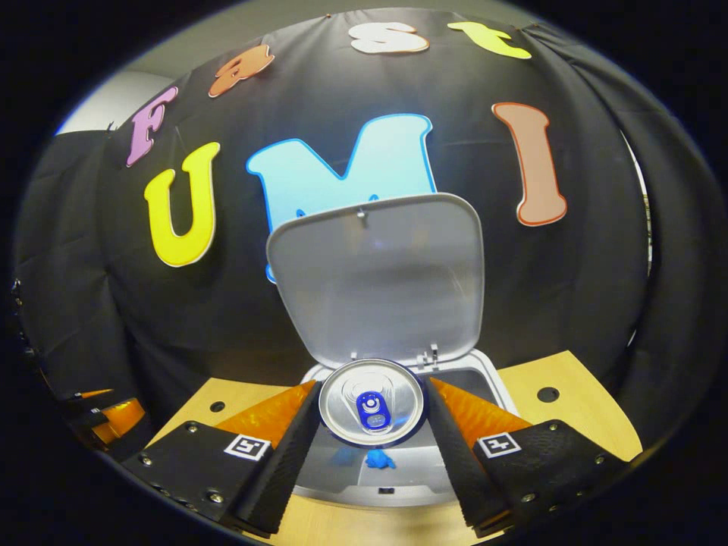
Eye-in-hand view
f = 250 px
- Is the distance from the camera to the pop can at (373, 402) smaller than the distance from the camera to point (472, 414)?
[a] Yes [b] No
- [b]
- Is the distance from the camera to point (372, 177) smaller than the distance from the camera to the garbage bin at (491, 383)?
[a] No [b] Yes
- [a]
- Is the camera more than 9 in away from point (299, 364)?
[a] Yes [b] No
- [a]
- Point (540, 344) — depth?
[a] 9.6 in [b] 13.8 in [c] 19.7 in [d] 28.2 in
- [c]
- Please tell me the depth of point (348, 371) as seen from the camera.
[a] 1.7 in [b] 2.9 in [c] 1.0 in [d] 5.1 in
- [d]
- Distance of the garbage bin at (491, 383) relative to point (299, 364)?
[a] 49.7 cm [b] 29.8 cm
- [a]
